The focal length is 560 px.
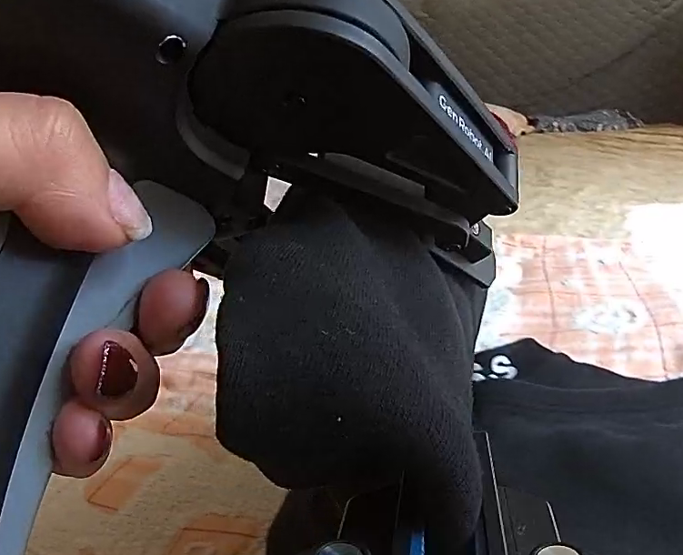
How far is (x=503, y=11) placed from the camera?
180.5 cm

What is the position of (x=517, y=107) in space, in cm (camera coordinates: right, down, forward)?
(59.5, -60.3, 182.6)

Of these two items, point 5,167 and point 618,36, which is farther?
point 618,36

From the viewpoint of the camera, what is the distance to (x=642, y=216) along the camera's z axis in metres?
0.661

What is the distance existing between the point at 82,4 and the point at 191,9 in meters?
0.022

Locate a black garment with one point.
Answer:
(680,487)

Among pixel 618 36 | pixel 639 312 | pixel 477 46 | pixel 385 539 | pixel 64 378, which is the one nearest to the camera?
pixel 385 539

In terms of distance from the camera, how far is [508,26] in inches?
71.02

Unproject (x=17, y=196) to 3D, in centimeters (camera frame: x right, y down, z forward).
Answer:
(-6.2, -1.6, 9.3)

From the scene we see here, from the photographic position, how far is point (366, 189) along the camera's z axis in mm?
125

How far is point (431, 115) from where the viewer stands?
0.106 meters

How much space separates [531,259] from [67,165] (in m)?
0.532

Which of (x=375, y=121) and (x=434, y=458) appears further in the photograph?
(x=375, y=121)

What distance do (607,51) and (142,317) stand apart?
1987 mm

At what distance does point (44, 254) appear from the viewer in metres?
0.107

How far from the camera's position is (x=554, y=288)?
1.596ft

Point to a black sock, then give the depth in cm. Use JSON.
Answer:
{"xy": [353, 368], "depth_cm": 9.0}

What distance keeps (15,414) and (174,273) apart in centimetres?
4.8

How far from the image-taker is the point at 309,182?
0.415 feet
